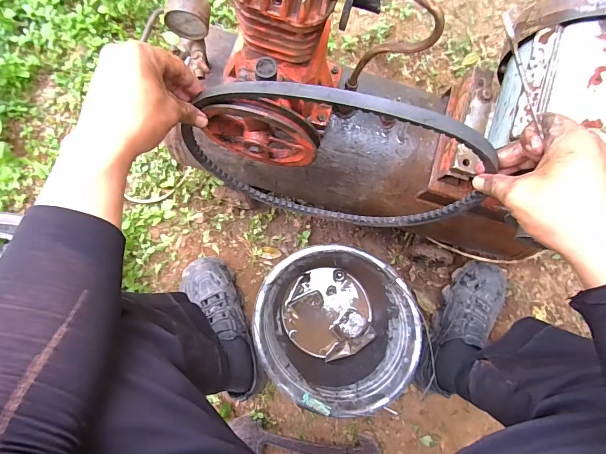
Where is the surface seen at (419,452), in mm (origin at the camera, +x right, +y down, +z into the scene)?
(246, 476, 755)

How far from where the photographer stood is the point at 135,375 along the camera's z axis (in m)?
0.333

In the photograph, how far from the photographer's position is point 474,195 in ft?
1.332

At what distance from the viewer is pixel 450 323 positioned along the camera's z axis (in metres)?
0.736

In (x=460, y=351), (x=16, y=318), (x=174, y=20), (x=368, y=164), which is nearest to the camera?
(x=16, y=318)

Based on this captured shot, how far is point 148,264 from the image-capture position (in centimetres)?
76.4

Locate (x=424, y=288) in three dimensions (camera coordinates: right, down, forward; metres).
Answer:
(0.273, 0.140, 0.815)

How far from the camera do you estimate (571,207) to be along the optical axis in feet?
0.933

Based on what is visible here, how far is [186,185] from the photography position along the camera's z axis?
0.792 meters

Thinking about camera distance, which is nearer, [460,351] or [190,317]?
[190,317]

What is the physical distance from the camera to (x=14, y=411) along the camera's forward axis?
218 millimetres

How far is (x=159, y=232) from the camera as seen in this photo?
30.92 inches

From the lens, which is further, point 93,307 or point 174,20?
point 174,20

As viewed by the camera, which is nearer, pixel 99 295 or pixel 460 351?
pixel 99 295

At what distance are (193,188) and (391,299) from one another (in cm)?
47.9

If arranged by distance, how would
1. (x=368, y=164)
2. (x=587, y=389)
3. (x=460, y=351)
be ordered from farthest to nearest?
(x=460, y=351), (x=368, y=164), (x=587, y=389)

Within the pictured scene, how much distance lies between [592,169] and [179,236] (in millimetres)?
710

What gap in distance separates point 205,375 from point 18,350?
30.9 cm

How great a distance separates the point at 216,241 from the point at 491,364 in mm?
572

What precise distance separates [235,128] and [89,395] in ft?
1.043

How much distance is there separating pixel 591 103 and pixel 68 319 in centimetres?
48.7

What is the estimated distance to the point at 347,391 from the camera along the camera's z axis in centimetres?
62.5

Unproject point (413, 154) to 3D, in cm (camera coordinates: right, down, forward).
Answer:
(16.7, -11.0, 55.5)
